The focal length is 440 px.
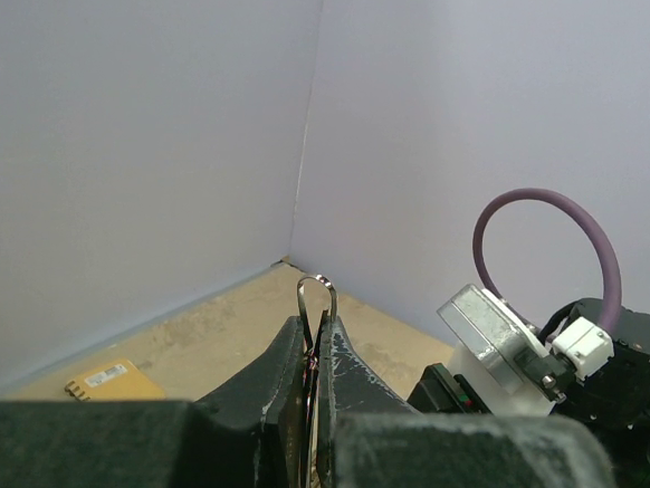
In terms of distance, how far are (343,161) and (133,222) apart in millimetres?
415

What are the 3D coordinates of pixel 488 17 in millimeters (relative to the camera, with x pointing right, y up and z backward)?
(251, 348, -659)

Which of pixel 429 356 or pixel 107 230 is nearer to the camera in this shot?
pixel 107 230

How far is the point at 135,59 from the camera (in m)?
0.578

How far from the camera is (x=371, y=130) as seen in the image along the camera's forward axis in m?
0.825

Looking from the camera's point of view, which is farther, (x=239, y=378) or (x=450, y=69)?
(x=450, y=69)

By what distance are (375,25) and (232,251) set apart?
1.626 ft

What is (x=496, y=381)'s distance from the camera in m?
0.197

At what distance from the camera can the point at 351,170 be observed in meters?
0.875

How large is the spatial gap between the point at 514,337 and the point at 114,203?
1.933 ft

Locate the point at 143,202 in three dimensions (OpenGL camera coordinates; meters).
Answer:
(-0.273, 0.062, -0.664)

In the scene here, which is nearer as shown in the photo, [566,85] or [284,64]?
[566,85]

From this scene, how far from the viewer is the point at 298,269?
3.196 feet

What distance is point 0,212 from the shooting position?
517 millimetres

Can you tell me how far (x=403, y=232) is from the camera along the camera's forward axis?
83.5cm

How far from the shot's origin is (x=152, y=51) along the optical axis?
59.2cm

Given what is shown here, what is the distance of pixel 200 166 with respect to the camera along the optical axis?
0.727 metres

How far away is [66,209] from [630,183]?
2.534 feet

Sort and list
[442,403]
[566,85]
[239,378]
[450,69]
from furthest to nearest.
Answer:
[450,69]
[566,85]
[442,403]
[239,378]

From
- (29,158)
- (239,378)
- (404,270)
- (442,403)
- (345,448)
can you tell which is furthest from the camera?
(404,270)

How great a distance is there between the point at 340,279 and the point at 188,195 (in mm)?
380

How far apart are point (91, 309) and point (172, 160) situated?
25.6cm

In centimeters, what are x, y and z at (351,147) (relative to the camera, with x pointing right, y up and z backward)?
(5.2, 19.0, -86.3)
